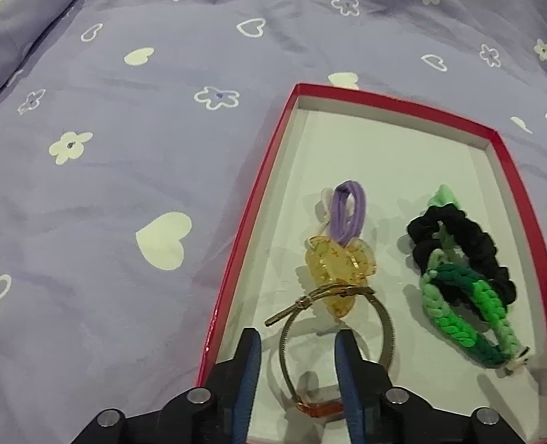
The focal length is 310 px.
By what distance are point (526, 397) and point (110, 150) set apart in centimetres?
35.7

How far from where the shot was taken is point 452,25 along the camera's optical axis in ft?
1.134

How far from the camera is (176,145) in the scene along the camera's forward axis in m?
0.231

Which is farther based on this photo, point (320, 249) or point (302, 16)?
point (302, 16)

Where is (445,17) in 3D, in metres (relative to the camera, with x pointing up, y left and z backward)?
(0.332, -0.253, -0.343)

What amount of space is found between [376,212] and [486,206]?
109 mm

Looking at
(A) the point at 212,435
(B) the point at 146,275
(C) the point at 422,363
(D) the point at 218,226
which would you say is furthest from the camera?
(D) the point at 218,226

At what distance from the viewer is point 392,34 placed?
34.6 centimetres

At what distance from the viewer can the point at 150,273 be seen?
17.0cm

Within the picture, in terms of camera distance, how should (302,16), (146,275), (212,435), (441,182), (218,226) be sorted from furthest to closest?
1. (302,16)
2. (441,182)
3. (218,226)
4. (146,275)
5. (212,435)

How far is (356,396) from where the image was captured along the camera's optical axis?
7.5 cm

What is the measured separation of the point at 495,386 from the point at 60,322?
0.264m

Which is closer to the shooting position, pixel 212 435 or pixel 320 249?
pixel 212 435

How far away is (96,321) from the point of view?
0.147 metres

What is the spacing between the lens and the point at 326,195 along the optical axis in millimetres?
211

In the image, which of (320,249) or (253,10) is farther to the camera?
(253,10)

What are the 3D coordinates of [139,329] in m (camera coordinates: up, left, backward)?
(-0.056, 0.074, -0.149)

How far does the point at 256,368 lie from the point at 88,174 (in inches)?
7.94

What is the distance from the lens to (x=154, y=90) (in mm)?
272

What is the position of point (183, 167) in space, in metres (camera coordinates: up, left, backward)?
(0.041, 0.066, -0.218)

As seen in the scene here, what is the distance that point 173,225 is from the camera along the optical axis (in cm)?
18.9

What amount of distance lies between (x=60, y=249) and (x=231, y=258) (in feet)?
0.410

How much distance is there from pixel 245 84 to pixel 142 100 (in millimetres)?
102
